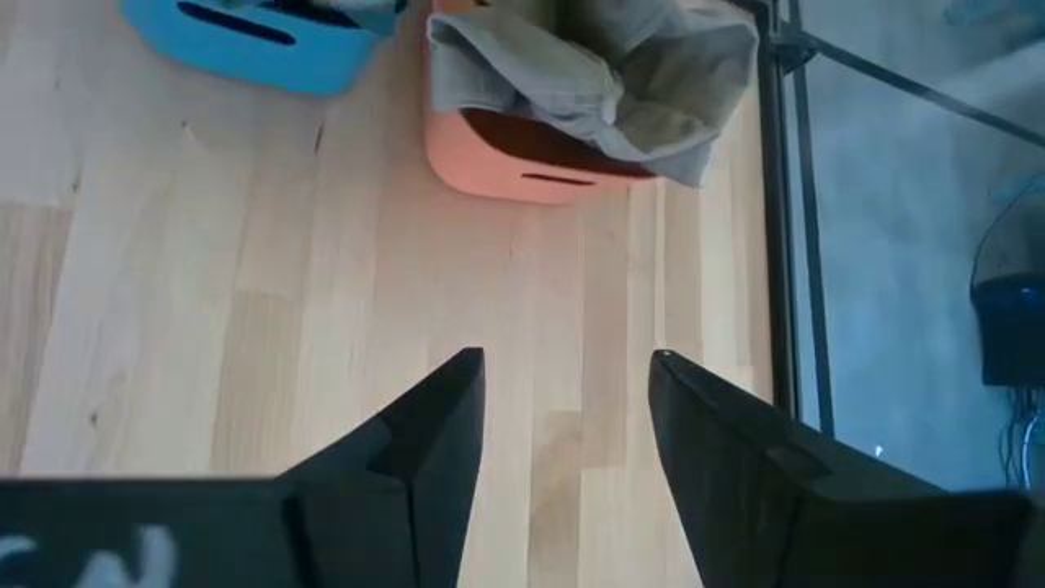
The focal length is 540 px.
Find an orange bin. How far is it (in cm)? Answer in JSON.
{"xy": [502, 155], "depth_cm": 34.4}
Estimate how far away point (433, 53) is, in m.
0.294
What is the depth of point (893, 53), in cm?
240.1
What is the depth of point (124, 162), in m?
0.351
